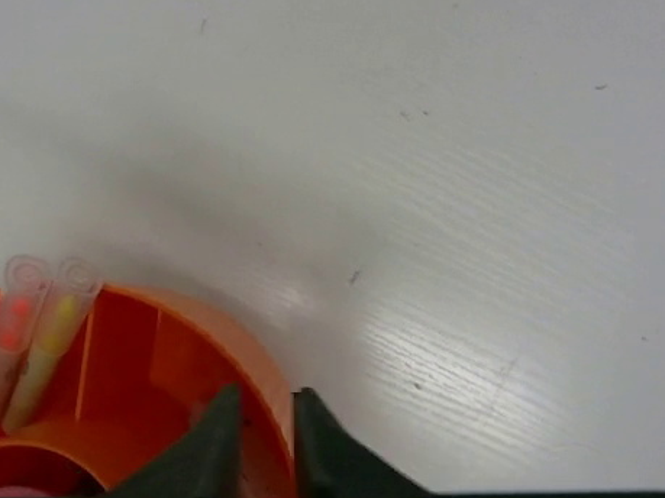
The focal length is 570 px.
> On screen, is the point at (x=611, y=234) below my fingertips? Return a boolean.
False.
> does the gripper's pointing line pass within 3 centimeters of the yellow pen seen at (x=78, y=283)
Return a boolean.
false
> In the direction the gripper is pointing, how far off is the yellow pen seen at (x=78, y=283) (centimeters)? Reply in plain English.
Something like 3.4 centimeters.
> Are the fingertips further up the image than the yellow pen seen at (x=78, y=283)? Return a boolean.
False.
